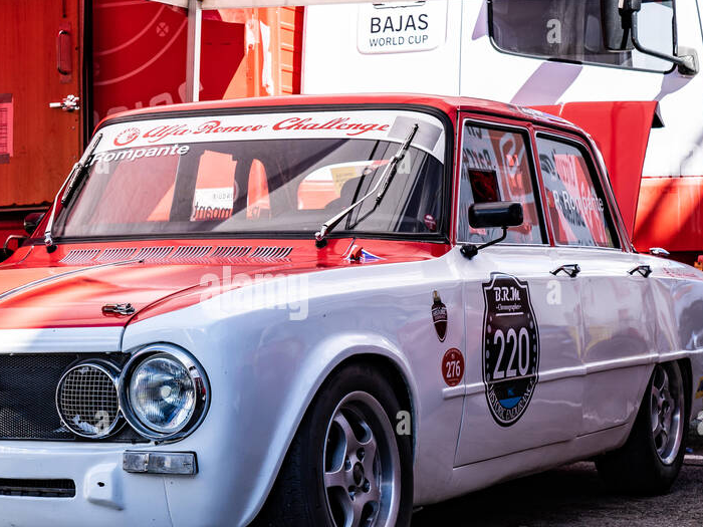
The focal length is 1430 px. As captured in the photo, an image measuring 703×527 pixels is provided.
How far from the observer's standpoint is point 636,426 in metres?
6.24

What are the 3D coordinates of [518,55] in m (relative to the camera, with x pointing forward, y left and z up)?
(8.98, -1.02, 1.27)

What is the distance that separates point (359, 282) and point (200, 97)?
15.6 feet

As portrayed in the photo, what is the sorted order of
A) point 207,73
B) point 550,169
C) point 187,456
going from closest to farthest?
point 187,456 → point 550,169 → point 207,73

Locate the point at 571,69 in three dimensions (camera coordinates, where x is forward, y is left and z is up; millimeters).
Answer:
(8842, -1327, 1168)

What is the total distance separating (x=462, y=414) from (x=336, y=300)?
82 centimetres

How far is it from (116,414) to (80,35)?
576cm

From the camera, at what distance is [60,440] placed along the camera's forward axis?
12.3 ft

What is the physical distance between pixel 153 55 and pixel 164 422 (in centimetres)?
562

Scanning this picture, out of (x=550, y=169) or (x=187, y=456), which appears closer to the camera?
(x=187, y=456)

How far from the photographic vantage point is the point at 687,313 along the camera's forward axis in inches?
265

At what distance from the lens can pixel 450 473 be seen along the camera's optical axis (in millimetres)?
4643

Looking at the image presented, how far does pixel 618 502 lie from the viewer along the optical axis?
625 cm

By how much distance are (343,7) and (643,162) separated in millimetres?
2243

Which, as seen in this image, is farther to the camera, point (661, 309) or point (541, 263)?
point (661, 309)

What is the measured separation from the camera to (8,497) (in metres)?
3.72

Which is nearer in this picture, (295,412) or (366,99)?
(295,412)

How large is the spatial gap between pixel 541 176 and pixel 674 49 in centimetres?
319

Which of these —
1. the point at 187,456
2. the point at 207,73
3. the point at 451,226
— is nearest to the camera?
the point at 187,456

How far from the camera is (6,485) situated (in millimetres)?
3752

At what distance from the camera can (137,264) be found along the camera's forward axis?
458 cm

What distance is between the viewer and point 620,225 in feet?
21.1

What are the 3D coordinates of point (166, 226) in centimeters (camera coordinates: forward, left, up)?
(496, 64, 13)
